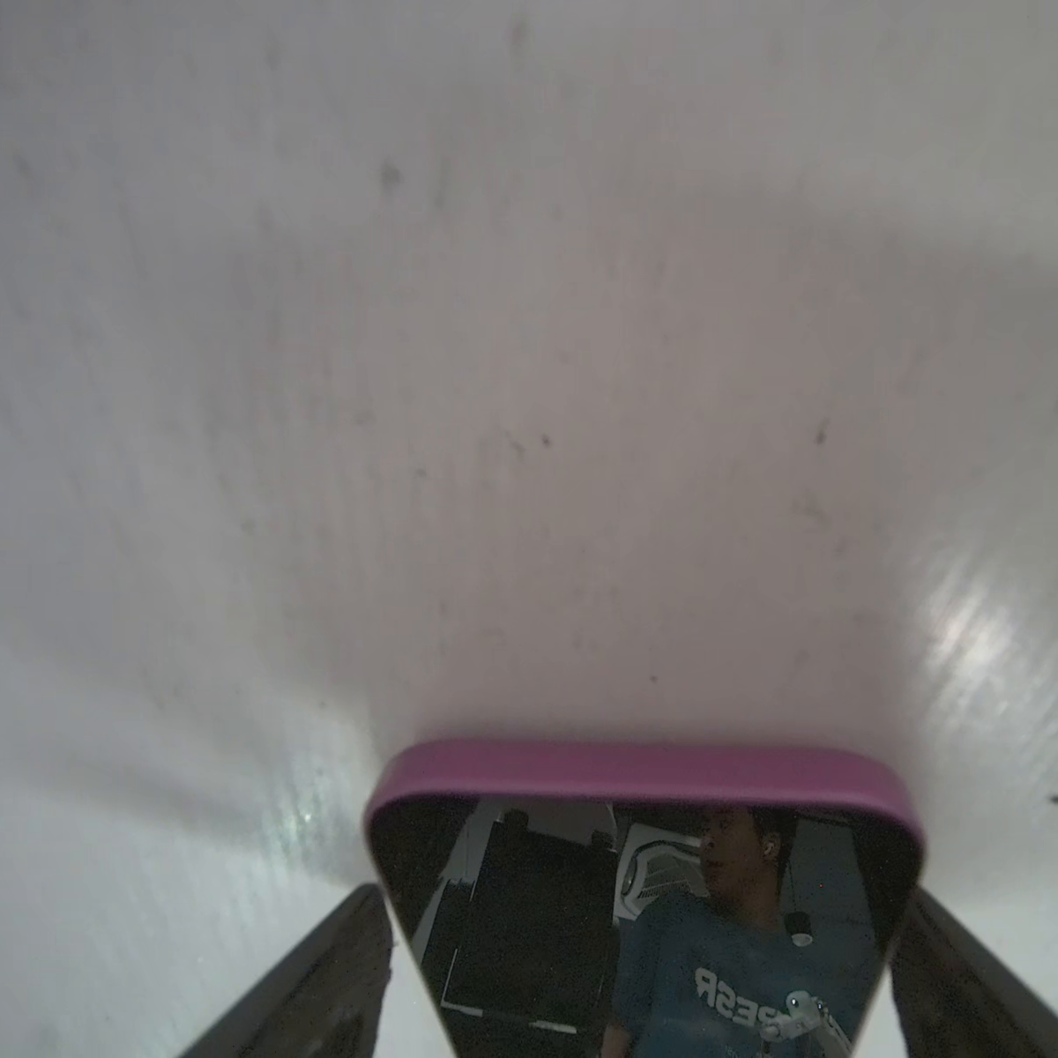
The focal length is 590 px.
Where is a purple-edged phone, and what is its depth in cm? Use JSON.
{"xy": [648, 901], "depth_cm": 8.4}
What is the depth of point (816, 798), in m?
0.076
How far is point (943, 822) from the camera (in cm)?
8.9
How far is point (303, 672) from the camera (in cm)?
8.5
